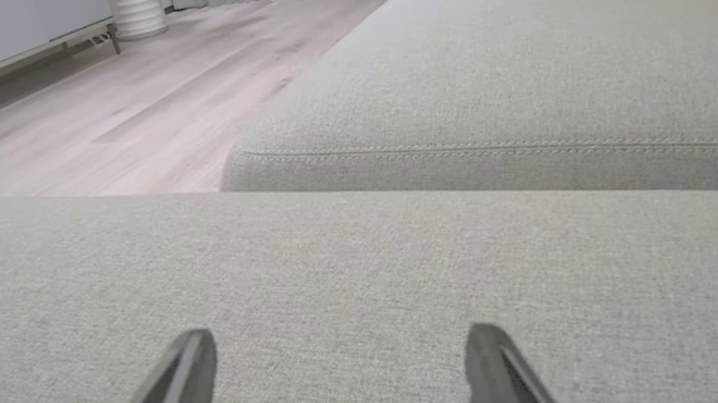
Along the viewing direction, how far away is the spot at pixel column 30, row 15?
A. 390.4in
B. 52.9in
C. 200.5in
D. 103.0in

D

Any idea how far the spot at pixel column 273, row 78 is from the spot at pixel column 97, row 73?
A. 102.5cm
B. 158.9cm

A

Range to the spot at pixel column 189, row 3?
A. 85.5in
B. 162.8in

B

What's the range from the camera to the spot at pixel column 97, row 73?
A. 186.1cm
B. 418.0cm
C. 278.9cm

C

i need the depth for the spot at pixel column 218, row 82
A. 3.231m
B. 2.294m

B

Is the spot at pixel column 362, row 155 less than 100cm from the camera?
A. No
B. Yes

B

